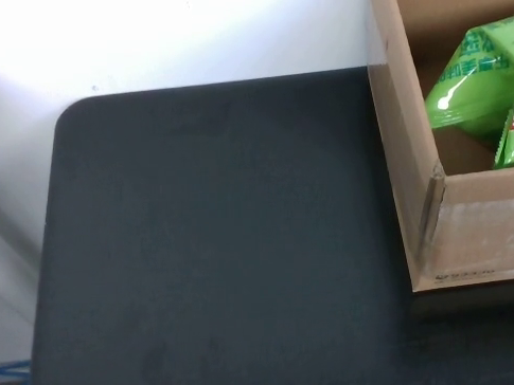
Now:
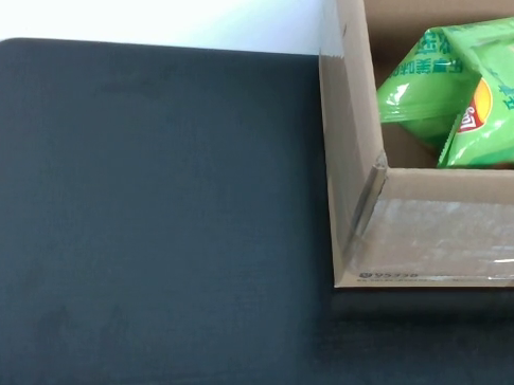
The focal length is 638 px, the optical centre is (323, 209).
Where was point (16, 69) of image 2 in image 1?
[91, 127]
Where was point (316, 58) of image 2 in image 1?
[365, 69]
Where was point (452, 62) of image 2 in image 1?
[497, 59]
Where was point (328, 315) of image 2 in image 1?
[410, 320]
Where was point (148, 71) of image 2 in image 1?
[209, 109]
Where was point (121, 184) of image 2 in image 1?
[199, 220]
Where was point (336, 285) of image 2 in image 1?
[414, 289]
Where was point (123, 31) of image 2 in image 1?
[181, 75]
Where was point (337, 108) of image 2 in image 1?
[390, 119]
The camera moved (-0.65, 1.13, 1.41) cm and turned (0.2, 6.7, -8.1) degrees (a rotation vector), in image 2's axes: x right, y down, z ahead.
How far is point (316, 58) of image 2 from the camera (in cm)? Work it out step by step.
Same point in image 1: (365, 69)
Lens distortion: small
With the camera's turn undone = (365, 69) rotated by (-0.2, -6.7, 8.1) degrees = (310, 74)
Parallax in y = 74 − 58 = 16 px
Pixels from centre = 74 − 209 = -135 px
Depth = (focal length × move down − pixels from centre × move ahead) / parallax = (638 × 1.13 − (-135) × 1.41) / 16 = (720.94 − (-190.35)) / 16 = 911.29 / 16 = 57.0 cm
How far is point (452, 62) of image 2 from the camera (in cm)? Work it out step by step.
Same point in image 1: (497, 59)
Lens distortion: small
With the camera's turn undone = (497, 59) rotated by (-0.2, -6.7, 8.1) degrees = (438, 85)
Parallax in y = 85 − 62 = 23 px
Pixels from centre = 85 − 209 = -124 px
Depth = (focal length × move down − pixels from centre × move ahead) / parallax = (638 × 1.13 − (-124) × 1.41) / 23 = (720.94 − (-174.84)) / 23 = 895.78 / 23 = 38.9 cm
